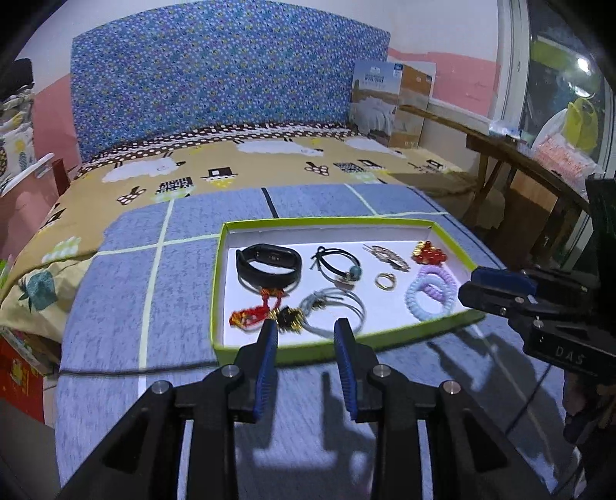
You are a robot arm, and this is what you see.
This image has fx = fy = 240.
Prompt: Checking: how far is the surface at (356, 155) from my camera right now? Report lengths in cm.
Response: 88.8

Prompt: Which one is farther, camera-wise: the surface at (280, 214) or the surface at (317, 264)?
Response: surface at (280, 214)

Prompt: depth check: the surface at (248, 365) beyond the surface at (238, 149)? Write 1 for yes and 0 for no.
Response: 0

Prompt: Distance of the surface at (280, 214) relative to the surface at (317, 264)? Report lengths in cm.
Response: 11.2

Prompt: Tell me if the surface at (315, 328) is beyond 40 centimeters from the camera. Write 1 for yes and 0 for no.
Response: 0

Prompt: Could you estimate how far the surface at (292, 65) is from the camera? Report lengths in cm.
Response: 99.1

